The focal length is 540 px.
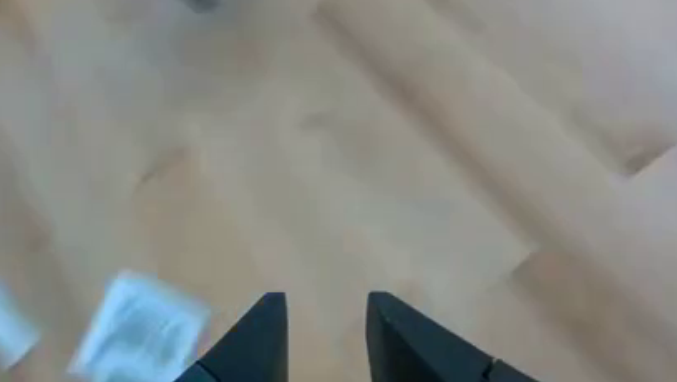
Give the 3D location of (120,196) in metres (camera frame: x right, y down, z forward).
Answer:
(-0.112, 0.003, 0.271)

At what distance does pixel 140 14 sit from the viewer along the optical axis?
30.8cm

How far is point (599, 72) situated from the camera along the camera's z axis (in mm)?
225

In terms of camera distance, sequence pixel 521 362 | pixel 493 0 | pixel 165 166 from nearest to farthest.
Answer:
pixel 521 362 → pixel 493 0 → pixel 165 166

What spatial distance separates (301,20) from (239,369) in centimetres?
23.0

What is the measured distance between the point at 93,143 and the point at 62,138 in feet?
0.079

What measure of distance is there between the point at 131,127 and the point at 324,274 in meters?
0.137

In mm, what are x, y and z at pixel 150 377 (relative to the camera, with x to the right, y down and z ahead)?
(-84, 83, 230)

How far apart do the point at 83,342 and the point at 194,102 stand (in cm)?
13.2

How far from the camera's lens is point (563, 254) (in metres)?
0.206

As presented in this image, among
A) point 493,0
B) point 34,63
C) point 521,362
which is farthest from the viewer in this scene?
point 34,63

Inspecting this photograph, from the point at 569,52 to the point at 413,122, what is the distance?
66mm

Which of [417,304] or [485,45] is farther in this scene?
[485,45]

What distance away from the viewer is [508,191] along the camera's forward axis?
21.9 cm

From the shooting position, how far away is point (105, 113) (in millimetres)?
292

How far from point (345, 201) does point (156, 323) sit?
10.2cm

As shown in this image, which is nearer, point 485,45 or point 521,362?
point 521,362

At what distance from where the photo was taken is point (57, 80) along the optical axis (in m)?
0.311

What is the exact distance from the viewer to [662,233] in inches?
7.84

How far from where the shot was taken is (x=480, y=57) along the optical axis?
0.791 ft

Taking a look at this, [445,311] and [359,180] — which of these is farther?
[359,180]

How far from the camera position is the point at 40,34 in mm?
329

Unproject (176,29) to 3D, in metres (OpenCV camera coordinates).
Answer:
(-0.089, -0.088, 0.297)
